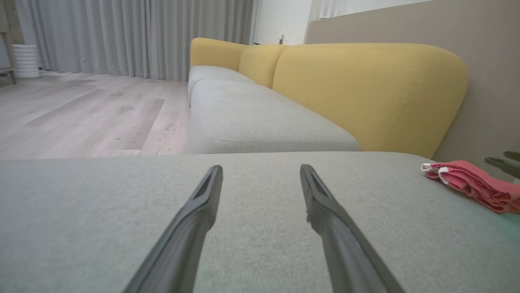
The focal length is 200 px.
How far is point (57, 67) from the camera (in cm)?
261.6
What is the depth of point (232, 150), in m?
0.53
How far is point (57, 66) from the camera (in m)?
2.61
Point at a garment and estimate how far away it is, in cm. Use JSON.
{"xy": [471, 182], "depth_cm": 32.1}
